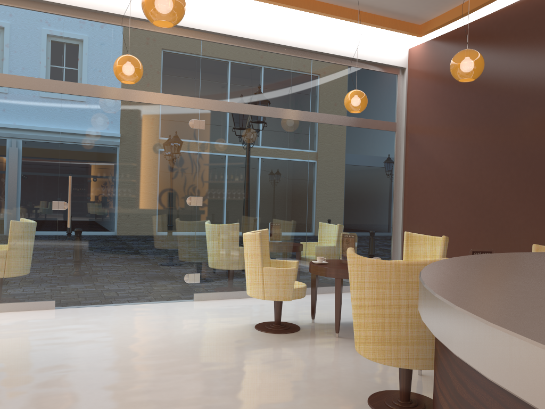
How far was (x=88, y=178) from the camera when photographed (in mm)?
5596

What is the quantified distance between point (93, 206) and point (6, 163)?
103 cm

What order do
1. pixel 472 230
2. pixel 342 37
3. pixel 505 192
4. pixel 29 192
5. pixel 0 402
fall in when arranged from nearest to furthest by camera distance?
pixel 0 402 < pixel 29 192 < pixel 505 192 < pixel 472 230 < pixel 342 37

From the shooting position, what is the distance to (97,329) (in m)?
4.66

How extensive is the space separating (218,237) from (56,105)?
2518 mm

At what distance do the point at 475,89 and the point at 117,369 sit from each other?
5397 millimetres

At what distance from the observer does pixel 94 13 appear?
5.59 m

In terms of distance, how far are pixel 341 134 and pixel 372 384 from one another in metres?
4.30

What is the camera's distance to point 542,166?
5.24 metres

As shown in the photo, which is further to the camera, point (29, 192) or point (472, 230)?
point (472, 230)

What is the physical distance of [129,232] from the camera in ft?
19.0

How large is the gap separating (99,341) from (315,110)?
4.26m

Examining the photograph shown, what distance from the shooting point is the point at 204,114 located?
6166 mm

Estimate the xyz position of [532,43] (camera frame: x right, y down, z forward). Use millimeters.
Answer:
(2977, -1837, 5405)

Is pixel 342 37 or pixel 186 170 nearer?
pixel 186 170

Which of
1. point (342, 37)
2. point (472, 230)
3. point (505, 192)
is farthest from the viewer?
point (342, 37)

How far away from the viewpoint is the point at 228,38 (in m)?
6.28

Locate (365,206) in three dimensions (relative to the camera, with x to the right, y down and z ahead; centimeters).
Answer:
(143, 3, 724)

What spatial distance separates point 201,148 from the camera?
6.16 m

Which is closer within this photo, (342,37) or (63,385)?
(63,385)

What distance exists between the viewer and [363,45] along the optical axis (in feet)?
23.2

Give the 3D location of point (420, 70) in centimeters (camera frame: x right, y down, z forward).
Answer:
(224, -204, 717)

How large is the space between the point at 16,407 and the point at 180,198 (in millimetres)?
3449
